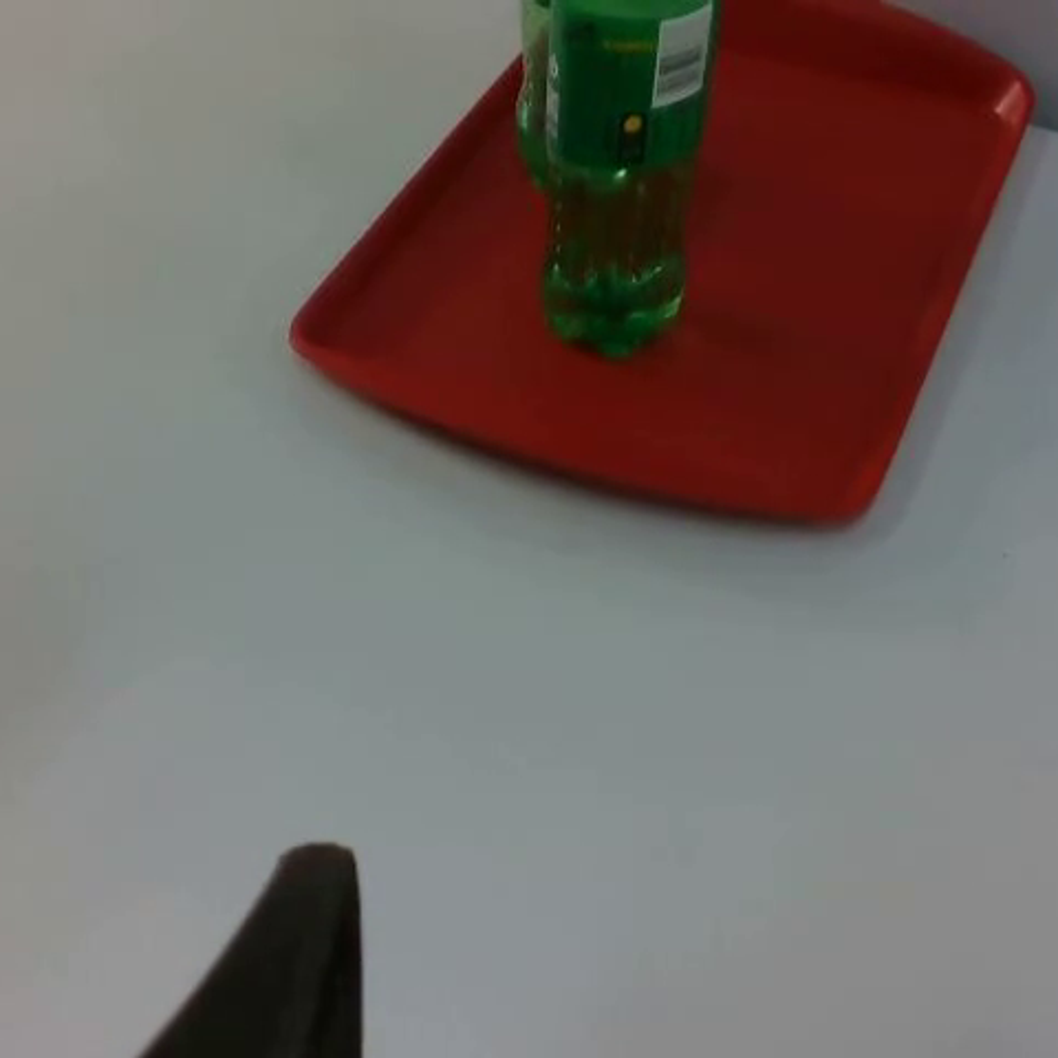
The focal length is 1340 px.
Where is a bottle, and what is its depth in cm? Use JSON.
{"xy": [629, 60], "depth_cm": 48.0}
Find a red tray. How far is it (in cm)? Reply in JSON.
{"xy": [865, 133], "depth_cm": 68.4}
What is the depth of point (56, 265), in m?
0.652
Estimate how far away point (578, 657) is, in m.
0.483
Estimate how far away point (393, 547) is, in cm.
52.2
